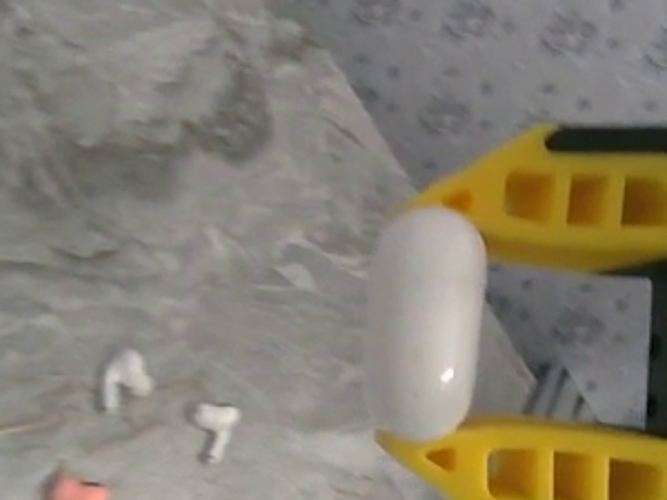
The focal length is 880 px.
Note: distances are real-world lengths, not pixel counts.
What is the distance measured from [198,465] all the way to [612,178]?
29.5 centimetres

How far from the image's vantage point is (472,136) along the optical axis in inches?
31.33

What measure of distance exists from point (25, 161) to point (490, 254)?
11.83 inches

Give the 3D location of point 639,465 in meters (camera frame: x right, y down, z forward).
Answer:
(0.062, 0.044, 0.174)

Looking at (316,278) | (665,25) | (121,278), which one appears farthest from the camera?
(665,25)

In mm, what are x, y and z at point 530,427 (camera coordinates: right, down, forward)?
(40, 37, 177)

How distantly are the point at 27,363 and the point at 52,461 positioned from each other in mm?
43

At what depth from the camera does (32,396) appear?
366 mm

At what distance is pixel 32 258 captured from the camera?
40.1 cm

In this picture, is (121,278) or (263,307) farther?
(263,307)

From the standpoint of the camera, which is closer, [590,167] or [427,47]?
[590,167]

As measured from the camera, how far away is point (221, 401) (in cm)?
45.3

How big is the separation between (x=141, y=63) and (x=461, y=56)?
0.338 metres

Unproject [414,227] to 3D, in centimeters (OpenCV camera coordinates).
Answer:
(1.5, -0.4, 16.1)

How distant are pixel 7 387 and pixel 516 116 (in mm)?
539

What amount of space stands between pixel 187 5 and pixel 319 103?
0.132 metres

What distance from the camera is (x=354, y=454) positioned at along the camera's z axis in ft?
1.695

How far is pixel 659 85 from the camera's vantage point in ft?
2.363

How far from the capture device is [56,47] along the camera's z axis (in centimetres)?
48.3

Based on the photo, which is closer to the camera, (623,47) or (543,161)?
(543,161)

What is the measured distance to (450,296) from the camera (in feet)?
0.513

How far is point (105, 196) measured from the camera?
1.500ft

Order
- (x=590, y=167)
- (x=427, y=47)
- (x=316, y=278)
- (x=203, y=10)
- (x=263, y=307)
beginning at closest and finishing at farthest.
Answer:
(x=590, y=167) → (x=263, y=307) → (x=316, y=278) → (x=203, y=10) → (x=427, y=47)
